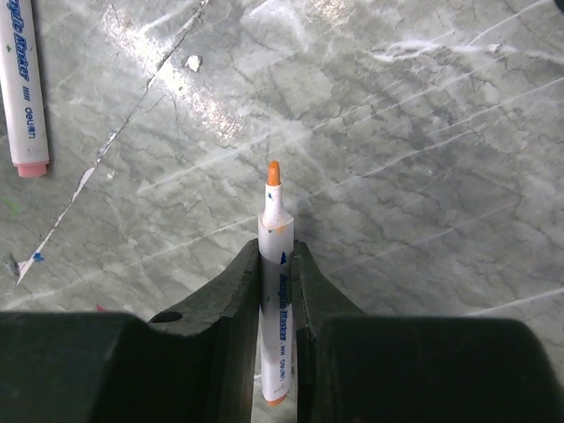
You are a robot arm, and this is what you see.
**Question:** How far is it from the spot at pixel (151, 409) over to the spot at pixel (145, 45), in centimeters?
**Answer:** roughly 13.2 cm

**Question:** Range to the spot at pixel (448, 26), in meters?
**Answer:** roughly 0.118 m

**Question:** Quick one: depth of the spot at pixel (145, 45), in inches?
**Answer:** roughly 5.4 in

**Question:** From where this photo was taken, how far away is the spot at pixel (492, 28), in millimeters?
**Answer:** roughly 116 mm

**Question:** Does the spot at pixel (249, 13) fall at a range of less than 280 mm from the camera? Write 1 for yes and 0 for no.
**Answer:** 1

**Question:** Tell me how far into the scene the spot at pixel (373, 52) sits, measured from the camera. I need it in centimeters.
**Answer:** roughly 12.4 cm

